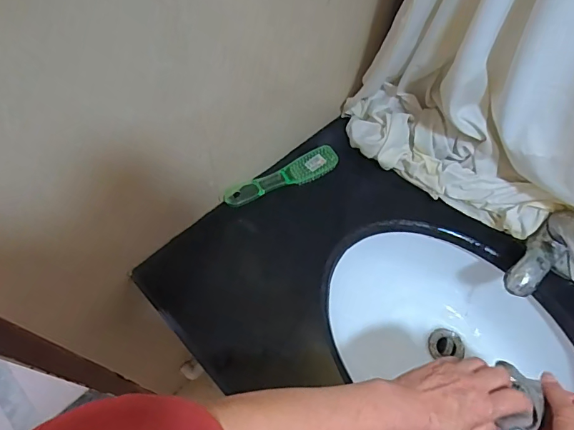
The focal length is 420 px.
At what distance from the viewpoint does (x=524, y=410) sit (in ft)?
1.332

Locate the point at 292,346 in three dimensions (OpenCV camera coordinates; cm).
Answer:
(0.8, 17.5, 56.0)

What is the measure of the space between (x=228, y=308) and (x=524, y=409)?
1.194ft

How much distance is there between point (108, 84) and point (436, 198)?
49.8 centimetres

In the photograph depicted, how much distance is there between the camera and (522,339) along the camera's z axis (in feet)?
2.211

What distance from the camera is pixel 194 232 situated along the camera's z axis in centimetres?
63.3

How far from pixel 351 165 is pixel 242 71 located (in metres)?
0.280

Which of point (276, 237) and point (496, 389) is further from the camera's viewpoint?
point (276, 237)

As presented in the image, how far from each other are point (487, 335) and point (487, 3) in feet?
1.708

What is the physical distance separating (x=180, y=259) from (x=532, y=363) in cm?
57.0

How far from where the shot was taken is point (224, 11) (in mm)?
402

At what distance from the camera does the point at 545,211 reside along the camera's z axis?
0.584 meters

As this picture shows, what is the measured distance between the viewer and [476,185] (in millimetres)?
626

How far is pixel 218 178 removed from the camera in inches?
23.68

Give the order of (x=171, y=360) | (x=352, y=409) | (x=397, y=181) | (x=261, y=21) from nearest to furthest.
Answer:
(x=352, y=409), (x=261, y=21), (x=397, y=181), (x=171, y=360)

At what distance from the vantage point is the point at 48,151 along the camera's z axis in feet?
1.210

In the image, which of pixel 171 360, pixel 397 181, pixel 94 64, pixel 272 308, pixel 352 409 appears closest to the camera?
pixel 94 64

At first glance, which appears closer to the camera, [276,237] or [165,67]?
[165,67]

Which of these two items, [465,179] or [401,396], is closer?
[401,396]

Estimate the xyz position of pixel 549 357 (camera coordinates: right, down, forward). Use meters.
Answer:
(0.404, 0.220, 0.645)

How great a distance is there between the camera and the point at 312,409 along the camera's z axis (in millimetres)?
362

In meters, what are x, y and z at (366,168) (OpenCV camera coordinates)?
(0.131, -0.077, 0.694)

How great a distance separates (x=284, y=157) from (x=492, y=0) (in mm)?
368
